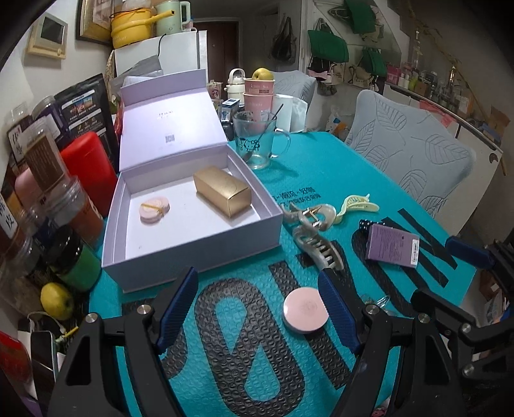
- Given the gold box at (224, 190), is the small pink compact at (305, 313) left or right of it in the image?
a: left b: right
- b: right
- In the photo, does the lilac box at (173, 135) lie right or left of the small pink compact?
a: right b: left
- b: left
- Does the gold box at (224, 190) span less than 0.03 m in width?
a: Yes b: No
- b: No
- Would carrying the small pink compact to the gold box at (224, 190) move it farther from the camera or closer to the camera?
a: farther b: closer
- a: farther
